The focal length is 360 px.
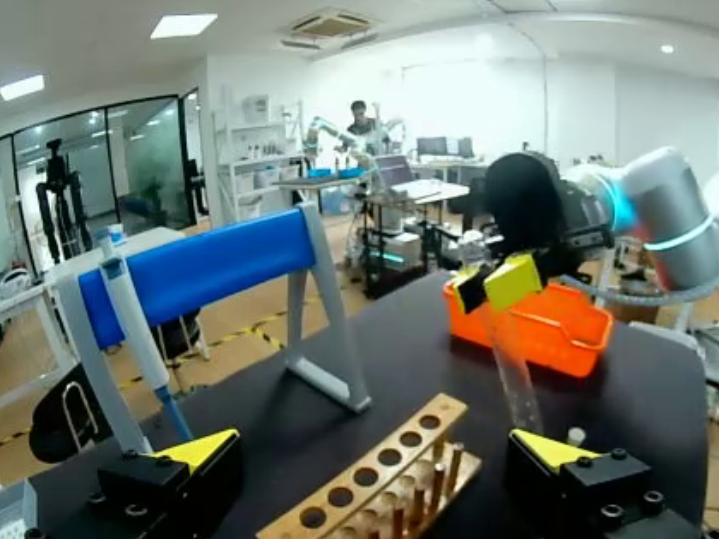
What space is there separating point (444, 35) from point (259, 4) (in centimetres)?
228.4

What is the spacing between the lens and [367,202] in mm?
2247

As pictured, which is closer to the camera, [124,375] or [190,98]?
[124,375]

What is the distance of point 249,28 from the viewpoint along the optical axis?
3325 mm

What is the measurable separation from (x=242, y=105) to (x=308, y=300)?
3277 mm

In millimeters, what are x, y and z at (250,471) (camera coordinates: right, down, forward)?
(-132, 237, 371)

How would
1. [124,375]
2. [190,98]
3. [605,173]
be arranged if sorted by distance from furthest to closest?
[190,98] → [124,375] → [605,173]

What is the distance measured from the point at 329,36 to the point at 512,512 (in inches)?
194.40

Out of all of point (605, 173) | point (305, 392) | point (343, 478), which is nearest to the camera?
point (343, 478)

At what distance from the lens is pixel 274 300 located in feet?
8.79

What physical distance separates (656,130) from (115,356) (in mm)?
6123

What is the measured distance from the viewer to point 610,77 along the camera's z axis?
137.87 inches

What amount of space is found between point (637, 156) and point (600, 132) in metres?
0.61

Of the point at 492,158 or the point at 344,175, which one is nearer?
the point at 344,175

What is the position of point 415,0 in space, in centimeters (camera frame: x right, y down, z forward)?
(52.1, -274.7, 291.4)

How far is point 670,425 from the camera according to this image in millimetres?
349

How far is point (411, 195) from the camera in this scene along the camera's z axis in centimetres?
214.9

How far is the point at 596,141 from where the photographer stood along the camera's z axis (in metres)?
3.95

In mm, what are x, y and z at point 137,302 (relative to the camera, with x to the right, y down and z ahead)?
(-188, 23, 266)

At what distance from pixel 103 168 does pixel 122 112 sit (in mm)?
916

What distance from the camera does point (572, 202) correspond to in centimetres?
28.1

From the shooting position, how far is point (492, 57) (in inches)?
180.63
